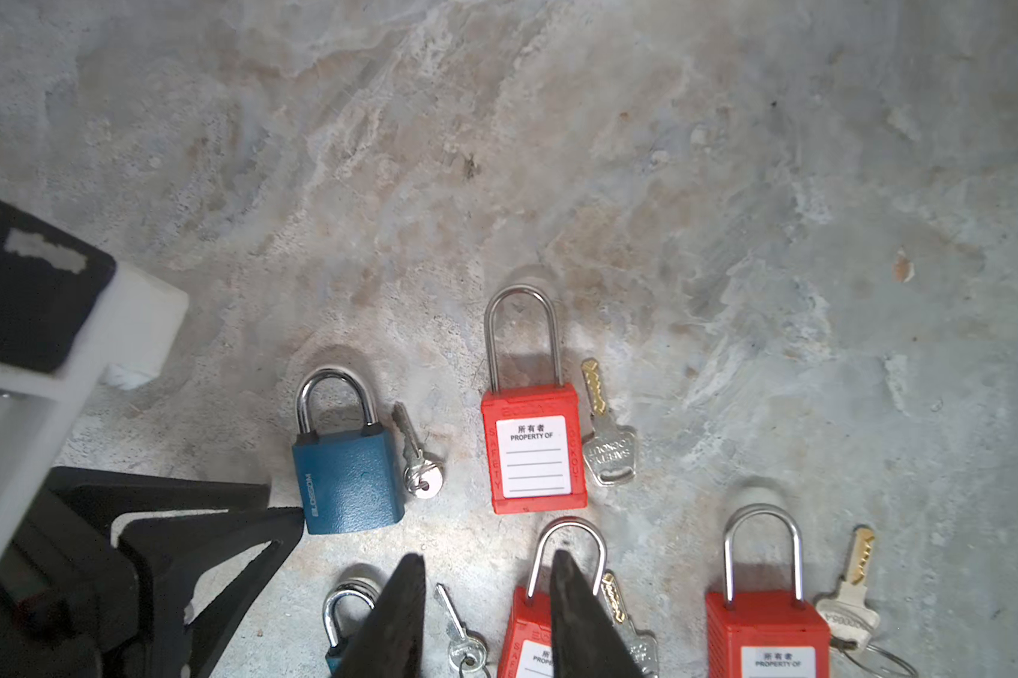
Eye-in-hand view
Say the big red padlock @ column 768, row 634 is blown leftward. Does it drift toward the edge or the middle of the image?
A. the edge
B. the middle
B
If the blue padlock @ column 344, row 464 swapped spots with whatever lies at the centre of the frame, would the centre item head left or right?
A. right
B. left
B
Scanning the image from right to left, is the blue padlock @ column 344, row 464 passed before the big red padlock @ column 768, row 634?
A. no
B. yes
A
